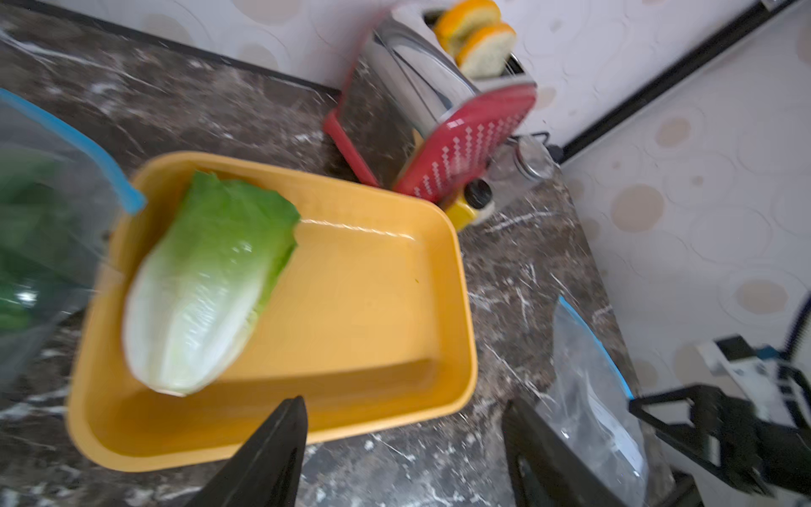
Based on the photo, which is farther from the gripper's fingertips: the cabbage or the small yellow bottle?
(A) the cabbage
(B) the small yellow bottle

B

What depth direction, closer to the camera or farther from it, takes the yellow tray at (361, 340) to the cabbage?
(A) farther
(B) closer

B

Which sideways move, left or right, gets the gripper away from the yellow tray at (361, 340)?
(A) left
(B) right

B

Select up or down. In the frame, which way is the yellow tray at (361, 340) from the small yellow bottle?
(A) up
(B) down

B

